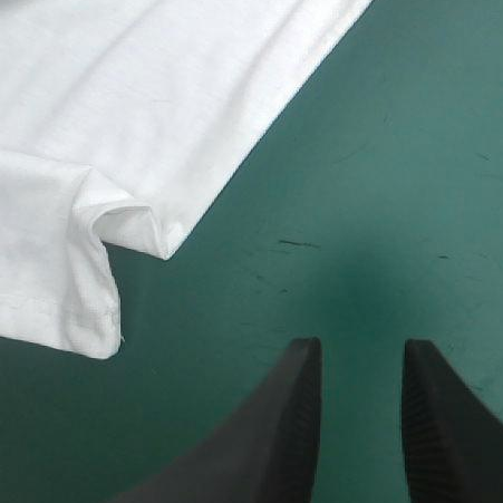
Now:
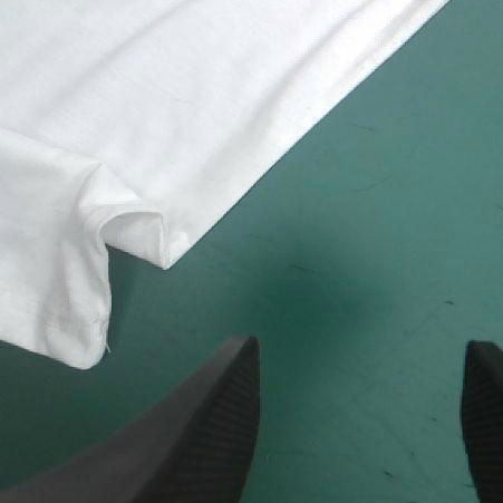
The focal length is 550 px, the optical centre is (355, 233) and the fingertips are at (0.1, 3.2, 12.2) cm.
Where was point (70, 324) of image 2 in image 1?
[85, 319]
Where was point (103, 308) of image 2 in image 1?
[111, 300]
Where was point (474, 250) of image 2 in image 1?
[461, 202]
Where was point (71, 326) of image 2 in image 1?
[87, 320]
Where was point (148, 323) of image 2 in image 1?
[158, 312]
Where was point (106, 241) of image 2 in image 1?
[104, 239]
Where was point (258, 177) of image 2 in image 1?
[240, 161]
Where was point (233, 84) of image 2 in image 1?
[205, 77]
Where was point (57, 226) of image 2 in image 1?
[62, 232]
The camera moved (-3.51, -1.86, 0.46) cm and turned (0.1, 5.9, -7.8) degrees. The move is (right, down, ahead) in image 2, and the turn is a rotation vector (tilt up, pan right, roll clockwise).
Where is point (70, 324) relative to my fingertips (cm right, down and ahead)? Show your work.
Same point in image 1: (85, 319)
Lens distortion: small
Without the rotation = (85, 319) rotated by (-0.1, -5.9, 7.8) degrees = (1, 281)
Shift in x = 1 - 70 = -69 px
Pixels from centre = 1 - 355 = -354 px
Depth = (focal length * move right - pixels from centre * move ahead) / shift = (550 * (-3.51) - (-354) * 0.46) / (-69) = (-1930.5 - (-162.84)) / (-69) = -1767.66 / (-69) = 25.6 cm
Right of the camera = (x - centre x) * depth / focal length = (70 - 355) * 25.6 / 550 = -13.3 cm
Down from the camera = (y - centre y) * depth / focal length = (324 - 233) * 25.6 / 550 = 4.2 cm
Offset = (right, down, depth) - fingertips = (-13.3, 4.2, 25.6) - (0.1, 3.2, 12.2) = (-13.4, 1.0, 13.4) cm
Between the fingers? no
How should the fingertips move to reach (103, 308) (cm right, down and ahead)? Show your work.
Same point in image 1: (111, 300)
Lens distortion: small
Without the rotation = (111, 300) rotated by (-0.1, -5.9, 7.8) degrees = (32, 265)
Shift in x = 32 - 103 = -71 px
Pixels from centre = 32 - 355 = -323 px
Depth = (focal length * move right - pixels from centre * move ahead) / shift = (550 * (-3.51) - (-323) * 0.46) / (-71) = (-1930.5 - (-148.58)) / (-71) = -1781.92 / (-71) = 25.1 cm
Right of the camera = (x - centre x) * depth / focal length = (103 - 355) * 25.1 / 550 = -11.5 cm
Down from the camera = (y - centre y) * depth / focal length = (308 - 233) * 25.1 / 550 = 3.4 cm
Offset = (right, down, depth) - fingertips = (-11.5, 3.4, 25.1) - (0.1, 3.2, 12.2) = (-11.6, 0.2, 12.9) cm
Between the fingers? no
